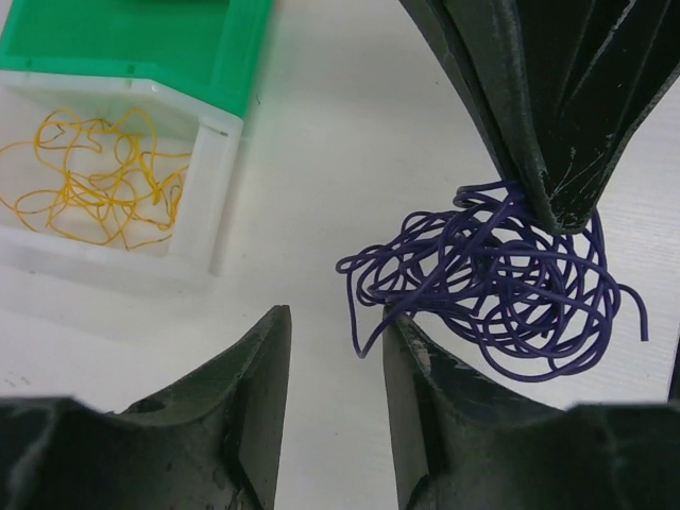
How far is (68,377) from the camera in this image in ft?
1.20

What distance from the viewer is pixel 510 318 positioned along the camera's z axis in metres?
0.13

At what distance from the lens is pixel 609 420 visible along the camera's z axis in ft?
0.10

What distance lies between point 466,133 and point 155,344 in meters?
0.27

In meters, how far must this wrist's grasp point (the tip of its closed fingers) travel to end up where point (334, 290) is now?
0.17

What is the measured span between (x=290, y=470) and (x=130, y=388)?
0.14 m

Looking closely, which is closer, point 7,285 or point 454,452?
point 454,452

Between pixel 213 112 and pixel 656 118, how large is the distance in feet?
0.94

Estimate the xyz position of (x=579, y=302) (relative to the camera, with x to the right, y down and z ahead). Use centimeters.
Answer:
(6.8, 1.3, 12.9)

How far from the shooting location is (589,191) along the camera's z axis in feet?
0.39

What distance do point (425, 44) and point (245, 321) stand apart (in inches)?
9.37

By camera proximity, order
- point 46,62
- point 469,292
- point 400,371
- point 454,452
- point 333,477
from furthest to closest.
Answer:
point 46,62 > point 333,477 > point 469,292 > point 400,371 > point 454,452

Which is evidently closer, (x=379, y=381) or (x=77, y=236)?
(x=379, y=381)

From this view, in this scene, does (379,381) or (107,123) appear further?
(107,123)

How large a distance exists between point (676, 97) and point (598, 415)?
1.087 ft

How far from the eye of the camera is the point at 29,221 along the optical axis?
1.211 feet

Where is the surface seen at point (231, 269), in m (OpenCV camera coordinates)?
(-0.081, 0.011, 0.342)

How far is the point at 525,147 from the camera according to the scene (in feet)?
0.35

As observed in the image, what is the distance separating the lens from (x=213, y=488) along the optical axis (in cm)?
5.8

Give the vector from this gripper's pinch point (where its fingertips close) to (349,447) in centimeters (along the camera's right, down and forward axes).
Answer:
(0.7, 10.6, 14.8)

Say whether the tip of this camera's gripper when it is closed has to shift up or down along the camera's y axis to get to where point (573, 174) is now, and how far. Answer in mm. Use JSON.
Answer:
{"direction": "up", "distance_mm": 39}

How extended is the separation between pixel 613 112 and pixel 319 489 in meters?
0.28

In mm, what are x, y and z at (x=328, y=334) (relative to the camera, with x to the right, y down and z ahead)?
(-8, 54, 314)

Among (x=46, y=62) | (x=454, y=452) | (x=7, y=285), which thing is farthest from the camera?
(x=7, y=285)

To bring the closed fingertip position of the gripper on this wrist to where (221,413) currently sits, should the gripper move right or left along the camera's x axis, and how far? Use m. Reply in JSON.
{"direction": "left", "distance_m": 0.017}

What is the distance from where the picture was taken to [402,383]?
0.317 feet

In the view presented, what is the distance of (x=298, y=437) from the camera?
307mm
